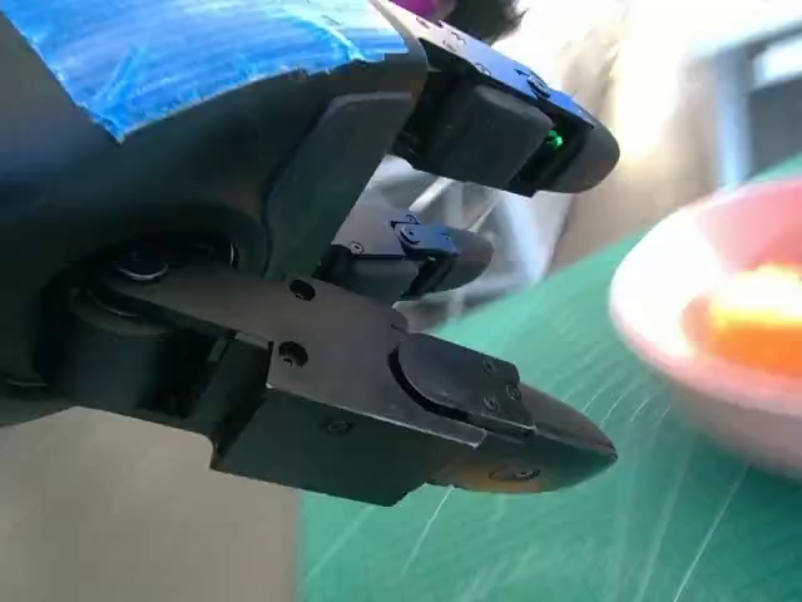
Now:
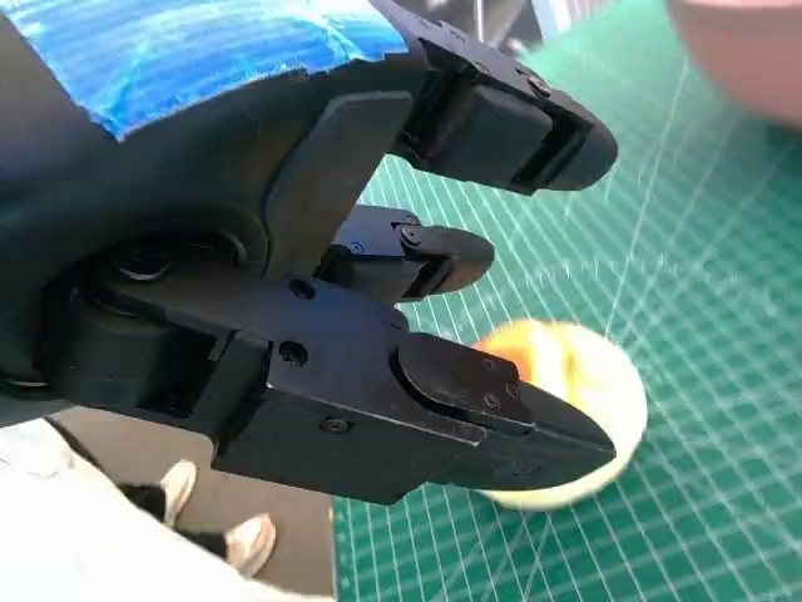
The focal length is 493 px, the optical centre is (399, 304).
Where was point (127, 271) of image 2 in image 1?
on the gripper
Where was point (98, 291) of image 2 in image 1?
on the gripper
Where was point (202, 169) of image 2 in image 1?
on the gripper
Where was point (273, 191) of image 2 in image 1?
on the gripper
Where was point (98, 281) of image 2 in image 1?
on the gripper
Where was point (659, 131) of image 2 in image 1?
[645, 410]
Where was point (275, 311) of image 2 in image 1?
on the gripper
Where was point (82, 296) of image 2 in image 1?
on the gripper
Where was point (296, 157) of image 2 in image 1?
on the gripper
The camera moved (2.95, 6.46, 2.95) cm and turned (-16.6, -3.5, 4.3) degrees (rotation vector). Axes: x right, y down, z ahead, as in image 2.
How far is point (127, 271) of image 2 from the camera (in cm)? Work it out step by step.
Match in image 1: it moves with the camera, so can't triangulate
Depth by eye ≈ 5.7 cm
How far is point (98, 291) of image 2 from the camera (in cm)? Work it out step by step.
Match in image 1: it moves with the camera, so can't triangulate
Depth by eye ≈ 5.6 cm
